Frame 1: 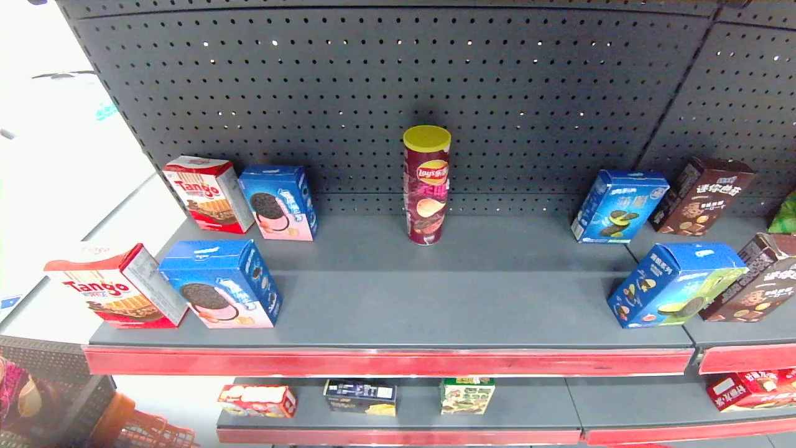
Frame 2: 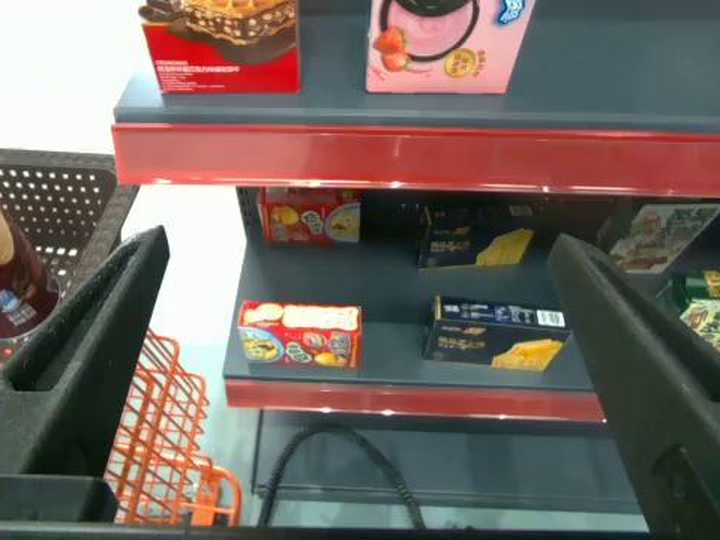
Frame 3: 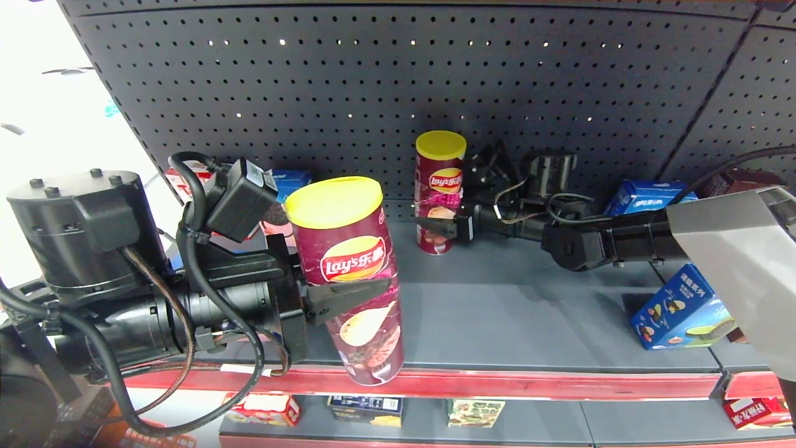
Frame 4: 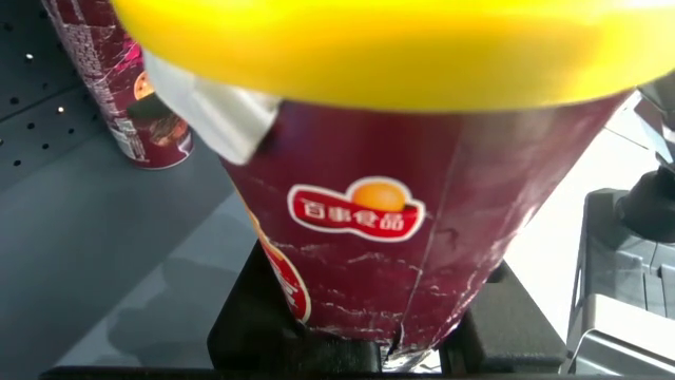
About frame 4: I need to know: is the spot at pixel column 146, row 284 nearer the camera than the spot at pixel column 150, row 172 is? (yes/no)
Yes.

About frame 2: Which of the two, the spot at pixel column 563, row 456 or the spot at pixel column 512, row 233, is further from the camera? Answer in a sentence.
I'd go with the spot at pixel column 563, row 456.

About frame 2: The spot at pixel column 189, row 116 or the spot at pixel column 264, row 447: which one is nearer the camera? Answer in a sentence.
Pretty sure it's the spot at pixel column 189, row 116.

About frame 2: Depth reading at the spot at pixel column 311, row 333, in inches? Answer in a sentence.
It's roughly 22in from the lens.

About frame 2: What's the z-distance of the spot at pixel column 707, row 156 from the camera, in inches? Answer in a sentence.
It's 13in away.

